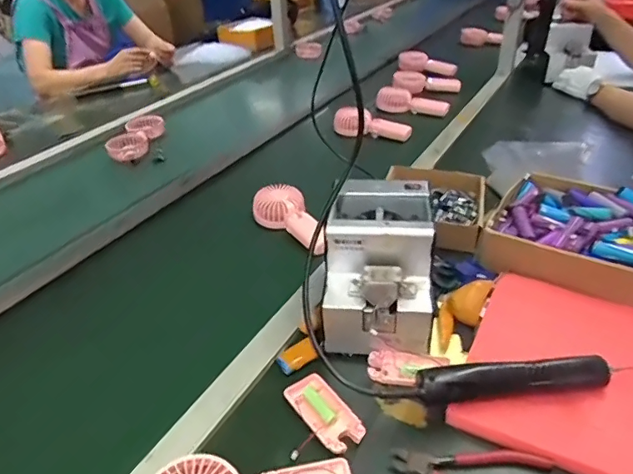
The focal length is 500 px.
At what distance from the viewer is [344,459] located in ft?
1.564

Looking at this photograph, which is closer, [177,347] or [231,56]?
[177,347]

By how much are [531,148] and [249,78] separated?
3.436 feet

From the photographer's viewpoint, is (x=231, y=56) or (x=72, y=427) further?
(x=231, y=56)

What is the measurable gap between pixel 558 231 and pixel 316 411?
0.413m

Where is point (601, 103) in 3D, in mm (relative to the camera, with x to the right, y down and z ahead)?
(633, -296, 1110)

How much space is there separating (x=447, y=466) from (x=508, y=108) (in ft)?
2.725

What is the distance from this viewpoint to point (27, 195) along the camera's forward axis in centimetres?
100.2

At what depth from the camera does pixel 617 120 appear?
1102 mm

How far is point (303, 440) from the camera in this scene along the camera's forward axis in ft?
1.660

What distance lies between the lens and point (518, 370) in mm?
500

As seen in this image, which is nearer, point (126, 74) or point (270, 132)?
point (126, 74)

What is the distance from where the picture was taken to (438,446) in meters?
0.498

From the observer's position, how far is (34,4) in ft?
4.480

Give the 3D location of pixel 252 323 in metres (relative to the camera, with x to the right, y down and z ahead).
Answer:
(-0.093, 0.126, 0.733)

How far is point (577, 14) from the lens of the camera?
120.1cm

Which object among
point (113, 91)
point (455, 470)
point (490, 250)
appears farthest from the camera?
point (113, 91)

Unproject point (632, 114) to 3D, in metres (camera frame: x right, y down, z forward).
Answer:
(0.690, -0.268, 1.092)

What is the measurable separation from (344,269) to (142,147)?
67.6 centimetres

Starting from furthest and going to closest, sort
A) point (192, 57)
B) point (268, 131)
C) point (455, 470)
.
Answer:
point (268, 131), point (192, 57), point (455, 470)

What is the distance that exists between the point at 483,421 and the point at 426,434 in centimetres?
5.9

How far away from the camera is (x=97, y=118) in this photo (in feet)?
4.373

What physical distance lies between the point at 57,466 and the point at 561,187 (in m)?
0.843
